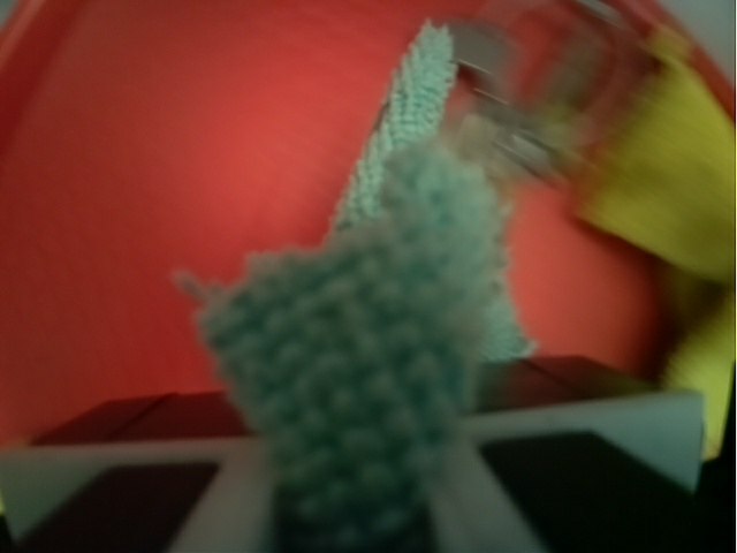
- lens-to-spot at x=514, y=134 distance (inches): 5
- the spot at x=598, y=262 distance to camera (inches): 6
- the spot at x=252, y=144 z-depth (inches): 5
